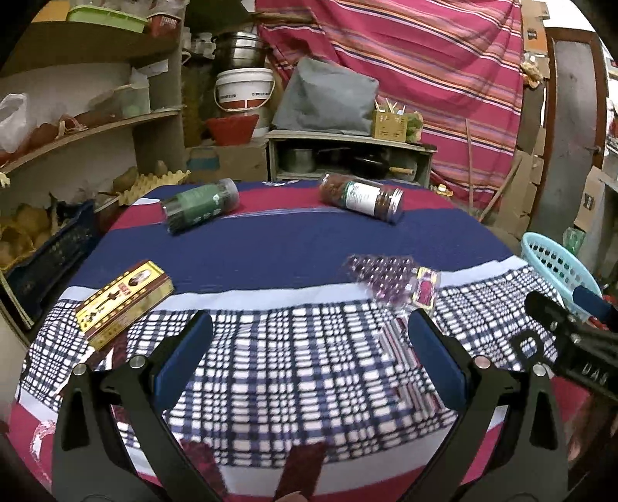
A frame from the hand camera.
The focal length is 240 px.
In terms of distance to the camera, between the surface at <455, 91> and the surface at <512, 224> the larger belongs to the surface at <512, 224>.
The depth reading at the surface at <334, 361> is 17.6 cm.
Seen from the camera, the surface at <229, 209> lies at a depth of 38.6 cm.
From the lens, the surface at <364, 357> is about 17.7 cm away.
